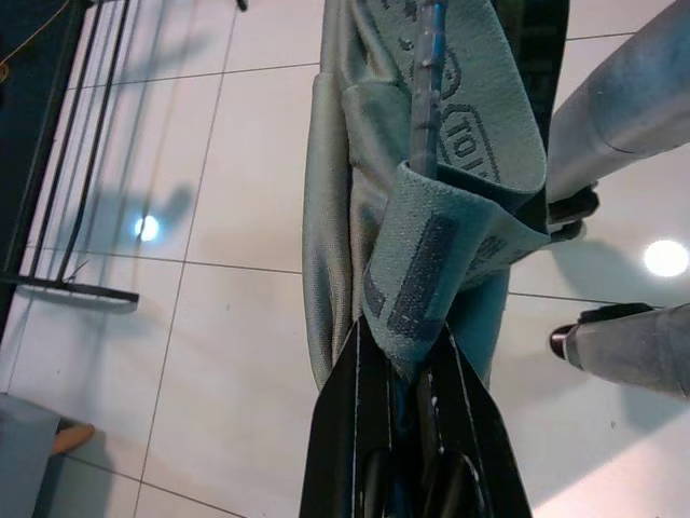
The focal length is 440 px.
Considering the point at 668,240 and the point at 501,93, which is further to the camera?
the point at 668,240

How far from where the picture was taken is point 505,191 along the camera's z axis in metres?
0.09

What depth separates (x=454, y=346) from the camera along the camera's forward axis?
8.0 centimetres

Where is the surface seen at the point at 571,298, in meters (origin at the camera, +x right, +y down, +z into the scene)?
(0.389, 0.079, 0.765)

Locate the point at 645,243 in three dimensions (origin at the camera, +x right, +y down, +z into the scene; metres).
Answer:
(0.503, -0.016, 0.744)

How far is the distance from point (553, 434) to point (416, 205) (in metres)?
0.80

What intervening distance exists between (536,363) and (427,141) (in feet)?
2.57

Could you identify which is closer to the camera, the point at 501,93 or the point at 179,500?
the point at 501,93

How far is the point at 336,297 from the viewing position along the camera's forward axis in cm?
10.9

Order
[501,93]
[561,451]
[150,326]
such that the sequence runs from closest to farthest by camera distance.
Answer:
1. [501,93]
2. [561,451]
3. [150,326]

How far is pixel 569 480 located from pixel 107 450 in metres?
0.94

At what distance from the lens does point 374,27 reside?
4.46 inches

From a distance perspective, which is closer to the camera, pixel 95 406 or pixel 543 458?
pixel 543 458

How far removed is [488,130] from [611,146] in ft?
0.95

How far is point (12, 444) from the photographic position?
0.87 meters

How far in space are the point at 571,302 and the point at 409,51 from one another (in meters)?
0.77

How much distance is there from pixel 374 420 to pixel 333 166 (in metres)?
0.07

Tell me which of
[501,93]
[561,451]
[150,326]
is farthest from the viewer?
[150,326]

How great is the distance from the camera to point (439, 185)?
63 millimetres

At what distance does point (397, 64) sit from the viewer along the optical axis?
108 millimetres

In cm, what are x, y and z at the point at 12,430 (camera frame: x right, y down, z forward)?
(-68.8, 36.2, 88.9)

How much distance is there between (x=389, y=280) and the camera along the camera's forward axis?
72 millimetres

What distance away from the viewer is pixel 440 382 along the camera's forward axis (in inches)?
2.88
